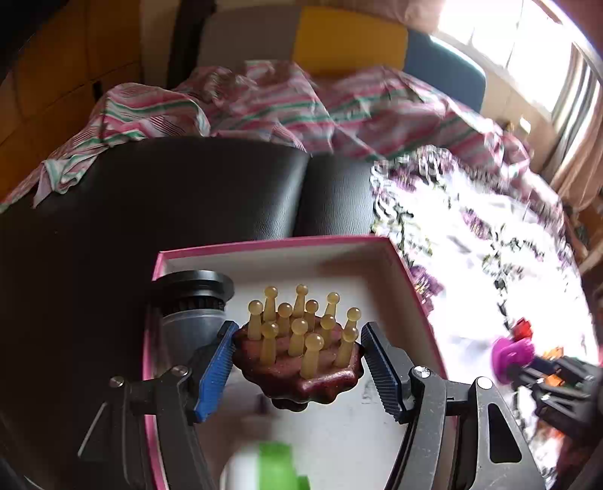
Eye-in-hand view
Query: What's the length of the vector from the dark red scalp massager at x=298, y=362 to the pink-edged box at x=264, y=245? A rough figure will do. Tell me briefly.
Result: Estimated: 10 cm.
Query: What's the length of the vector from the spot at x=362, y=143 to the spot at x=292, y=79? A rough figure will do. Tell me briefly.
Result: Estimated: 24 cm.
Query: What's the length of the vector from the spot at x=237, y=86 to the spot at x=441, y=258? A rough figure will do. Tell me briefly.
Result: Estimated: 57 cm.
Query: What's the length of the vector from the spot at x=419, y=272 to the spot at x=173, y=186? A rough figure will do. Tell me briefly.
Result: Estimated: 30 cm.
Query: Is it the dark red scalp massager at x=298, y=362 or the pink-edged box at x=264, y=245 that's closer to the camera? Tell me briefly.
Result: That would be the dark red scalp massager.
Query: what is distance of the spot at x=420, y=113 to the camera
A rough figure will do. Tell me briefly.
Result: It's about 41 cm away.
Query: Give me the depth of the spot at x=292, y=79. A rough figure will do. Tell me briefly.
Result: About 43 cm from the camera.
